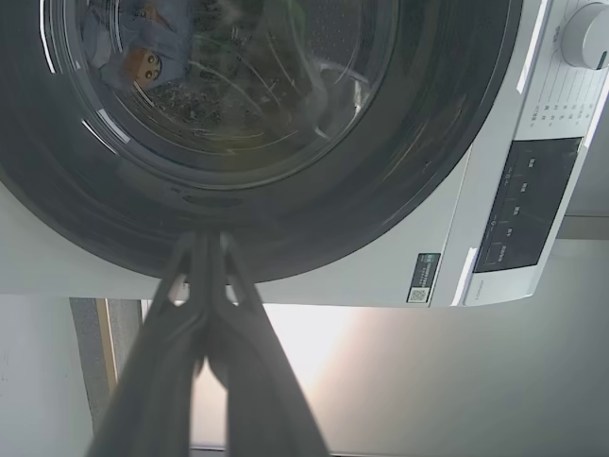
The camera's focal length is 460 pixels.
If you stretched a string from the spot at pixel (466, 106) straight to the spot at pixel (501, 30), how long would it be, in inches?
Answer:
Somewhere around 2.6 in.
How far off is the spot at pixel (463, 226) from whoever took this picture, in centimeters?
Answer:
Estimated at 53.5 cm.
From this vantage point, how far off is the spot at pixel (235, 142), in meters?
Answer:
I'd say 0.468 m.
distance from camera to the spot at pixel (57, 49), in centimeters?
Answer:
It's roughly 39.2 cm from the lens.
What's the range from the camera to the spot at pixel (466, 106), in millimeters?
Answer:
I'd estimate 433 mm.
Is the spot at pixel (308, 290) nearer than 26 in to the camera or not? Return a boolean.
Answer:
True
